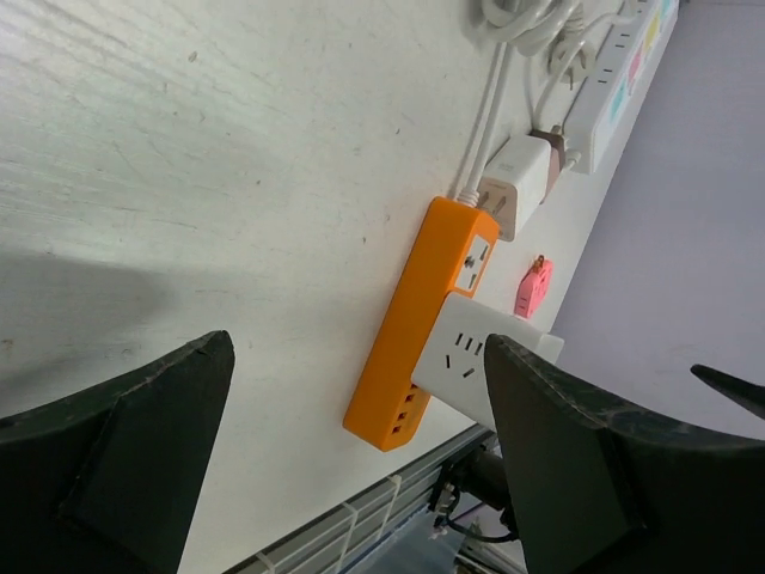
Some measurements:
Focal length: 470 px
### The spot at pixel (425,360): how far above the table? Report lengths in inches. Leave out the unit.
1.4

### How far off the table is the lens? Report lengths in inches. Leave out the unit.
5.1

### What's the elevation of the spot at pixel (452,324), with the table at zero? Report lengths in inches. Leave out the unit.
1.7

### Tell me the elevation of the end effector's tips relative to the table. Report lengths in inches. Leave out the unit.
2.3

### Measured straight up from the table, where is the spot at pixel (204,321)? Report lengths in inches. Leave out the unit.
0.0

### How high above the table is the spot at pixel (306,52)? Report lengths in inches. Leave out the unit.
0.0

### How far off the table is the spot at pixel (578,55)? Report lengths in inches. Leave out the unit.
0.7

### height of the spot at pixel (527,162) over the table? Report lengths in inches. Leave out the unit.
1.0

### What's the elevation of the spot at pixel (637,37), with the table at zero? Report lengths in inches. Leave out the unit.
1.0

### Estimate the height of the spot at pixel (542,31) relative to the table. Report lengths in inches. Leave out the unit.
1.4

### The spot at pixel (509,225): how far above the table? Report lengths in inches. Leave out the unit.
1.0

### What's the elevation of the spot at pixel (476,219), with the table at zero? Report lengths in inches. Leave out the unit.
1.2

